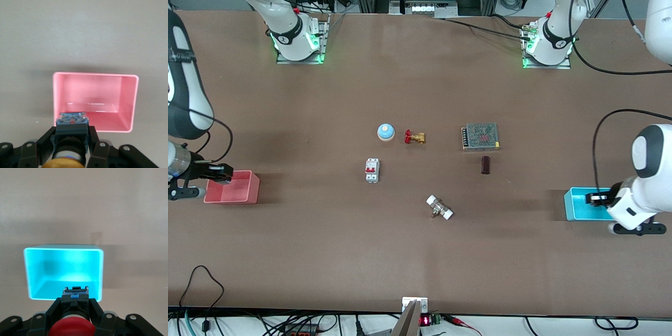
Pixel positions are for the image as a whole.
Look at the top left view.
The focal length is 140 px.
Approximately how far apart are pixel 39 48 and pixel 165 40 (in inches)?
10.48

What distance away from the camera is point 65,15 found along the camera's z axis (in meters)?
0.275

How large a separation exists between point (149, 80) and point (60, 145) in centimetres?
26.0

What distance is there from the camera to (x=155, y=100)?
31.5 centimetres

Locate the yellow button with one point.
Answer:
[63,163]

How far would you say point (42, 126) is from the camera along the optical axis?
12.80 inches

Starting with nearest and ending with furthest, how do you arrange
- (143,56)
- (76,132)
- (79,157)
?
(79,157) → (76,132) → (143,56)

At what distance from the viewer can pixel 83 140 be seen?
133 mm

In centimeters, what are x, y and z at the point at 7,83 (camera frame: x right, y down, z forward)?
(-17.2, 0.0, 30.2)

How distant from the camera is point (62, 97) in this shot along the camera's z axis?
0.966 feet

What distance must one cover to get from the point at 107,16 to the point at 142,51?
105mm

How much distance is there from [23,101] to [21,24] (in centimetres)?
16.9

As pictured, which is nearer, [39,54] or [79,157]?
[79,157]

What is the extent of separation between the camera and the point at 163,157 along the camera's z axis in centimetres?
34.9

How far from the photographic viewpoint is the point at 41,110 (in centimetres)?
31.6

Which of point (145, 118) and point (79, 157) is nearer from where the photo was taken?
point (79, 157)

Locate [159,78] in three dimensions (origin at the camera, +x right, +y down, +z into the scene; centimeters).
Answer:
(16.9, -1.3, 30.4)

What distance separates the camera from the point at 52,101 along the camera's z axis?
0.312 metres
